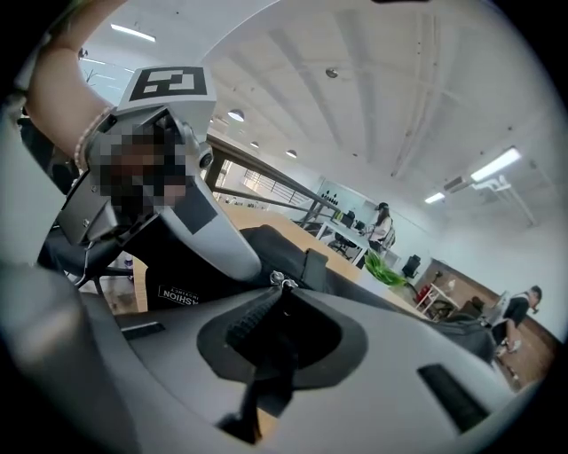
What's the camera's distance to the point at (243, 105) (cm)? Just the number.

397.7

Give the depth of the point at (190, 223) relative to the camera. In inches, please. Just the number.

2.6

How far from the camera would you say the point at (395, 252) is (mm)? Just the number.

4192

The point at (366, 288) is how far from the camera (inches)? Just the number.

13.4

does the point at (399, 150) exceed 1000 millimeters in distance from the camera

yes

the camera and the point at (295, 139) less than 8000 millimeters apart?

yes

